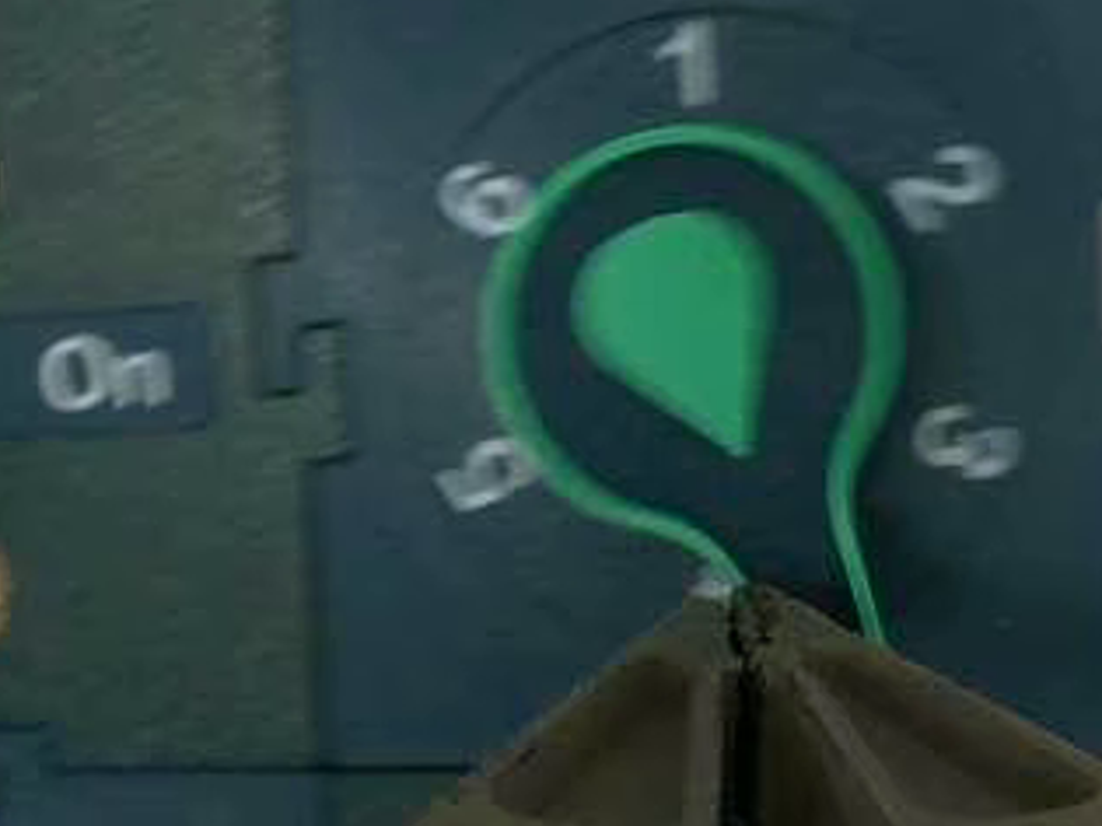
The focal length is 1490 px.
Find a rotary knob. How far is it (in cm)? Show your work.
Position in the image: (683, 323)
Opposite edges: (570, 315), (772, 340)
Size in the image = √((772 - 570)² + (340 - 315)²) = 204 px
Real size ≈ 2.0 cm
Distance from the camera = focal length × real size / size in the image = 1490 × 2.0 / 204 = 14.6 cm
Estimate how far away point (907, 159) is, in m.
0.16
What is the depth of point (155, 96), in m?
0.18
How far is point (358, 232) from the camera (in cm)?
17.5
